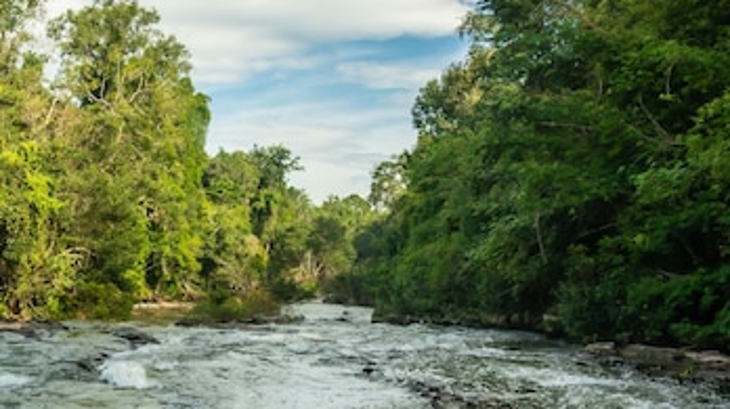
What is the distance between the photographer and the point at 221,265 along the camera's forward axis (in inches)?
1937

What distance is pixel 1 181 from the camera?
87.3 ft

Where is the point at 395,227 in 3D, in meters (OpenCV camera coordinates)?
(1.88, 1.58, 51.36)

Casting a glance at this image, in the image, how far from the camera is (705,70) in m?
17.4

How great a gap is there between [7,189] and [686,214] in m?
22.2

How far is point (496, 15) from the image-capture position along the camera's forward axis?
25417 mm

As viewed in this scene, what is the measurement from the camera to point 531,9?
24.5 m

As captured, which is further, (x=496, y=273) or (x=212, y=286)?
(x=212, y=286)

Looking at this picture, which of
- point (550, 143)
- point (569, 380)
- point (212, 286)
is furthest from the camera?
point (212, 286)

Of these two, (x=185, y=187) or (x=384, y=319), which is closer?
(x=384, y=319)

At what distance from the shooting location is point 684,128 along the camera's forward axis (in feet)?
62.0

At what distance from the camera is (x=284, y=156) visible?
7804 centimetres

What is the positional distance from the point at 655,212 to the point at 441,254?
1742 centimetres

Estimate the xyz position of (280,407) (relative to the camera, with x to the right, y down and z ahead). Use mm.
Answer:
(-1060, 2516, 9167)

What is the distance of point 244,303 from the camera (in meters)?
37.8

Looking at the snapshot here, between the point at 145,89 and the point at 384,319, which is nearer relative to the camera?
the point at 384,319

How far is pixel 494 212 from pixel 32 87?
2300 centimetres

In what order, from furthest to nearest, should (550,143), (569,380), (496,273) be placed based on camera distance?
(496,273) > (550,143) > (569,380)

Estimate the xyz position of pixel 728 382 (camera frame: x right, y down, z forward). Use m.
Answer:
(5.13, 2.57, 11.63)

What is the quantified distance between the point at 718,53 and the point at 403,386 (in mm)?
10982

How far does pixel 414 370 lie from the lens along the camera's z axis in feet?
45.2

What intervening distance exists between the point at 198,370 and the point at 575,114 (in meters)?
12.8

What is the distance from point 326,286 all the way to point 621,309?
52.9 metres
